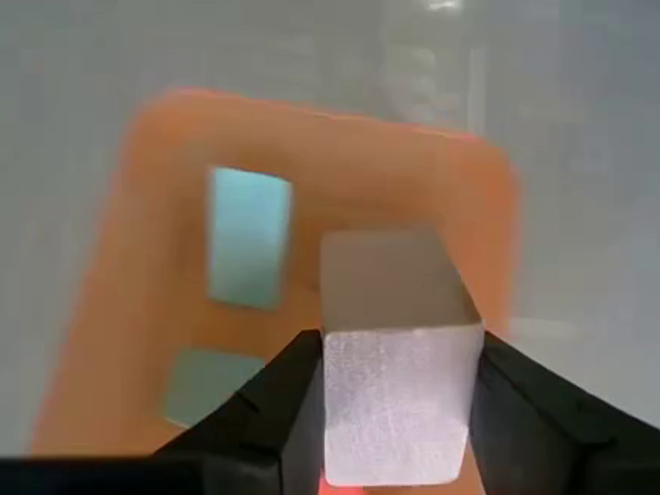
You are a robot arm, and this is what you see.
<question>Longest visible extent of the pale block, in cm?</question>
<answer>6cm</answer>
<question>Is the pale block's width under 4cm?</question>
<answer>yes</answer>
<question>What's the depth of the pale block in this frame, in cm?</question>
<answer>9cm</answer>
